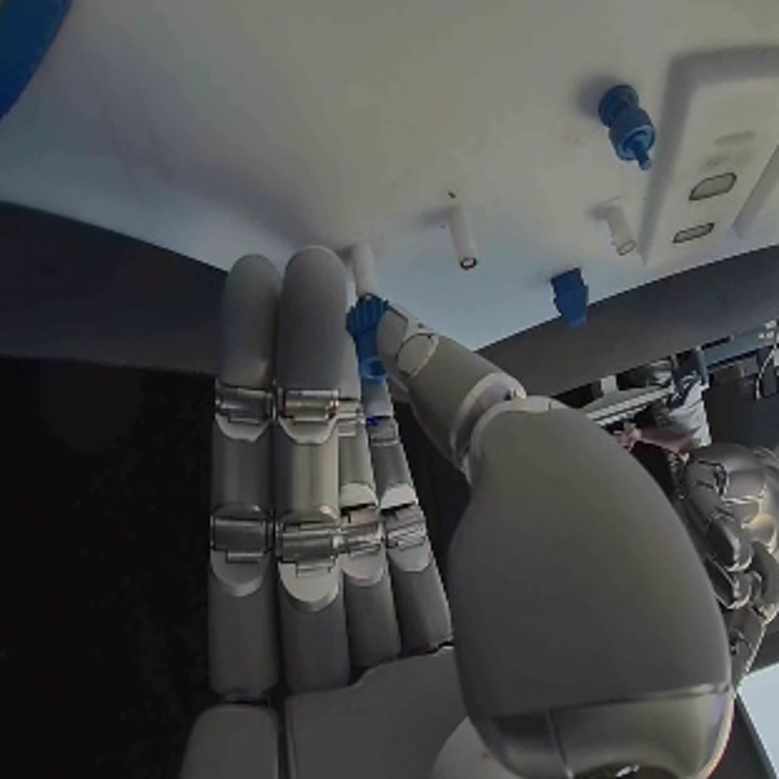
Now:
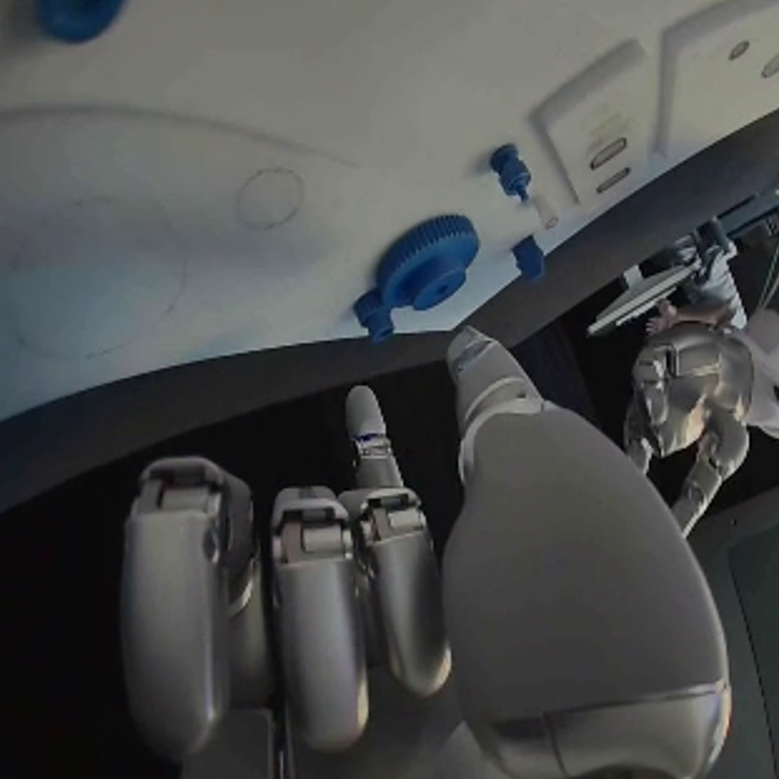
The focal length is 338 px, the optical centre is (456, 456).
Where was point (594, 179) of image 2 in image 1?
[682, 217]
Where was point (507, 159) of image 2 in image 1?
[624, 106]
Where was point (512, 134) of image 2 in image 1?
[644, 74]
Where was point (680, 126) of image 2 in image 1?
[774, 199]
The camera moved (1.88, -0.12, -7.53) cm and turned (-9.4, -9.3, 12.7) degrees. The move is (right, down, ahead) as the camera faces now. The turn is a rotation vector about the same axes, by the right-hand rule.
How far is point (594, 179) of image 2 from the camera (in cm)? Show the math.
Same point in image 1: (682, 217)
Lens distortion: too large to triangulate
Depth by eye ≈ 16.6 cm
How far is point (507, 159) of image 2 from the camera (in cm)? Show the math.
Same point in image 1: (624, 106)
Lens distortion: too large to triangulate
Depth by eye ≈ 12.5 cm
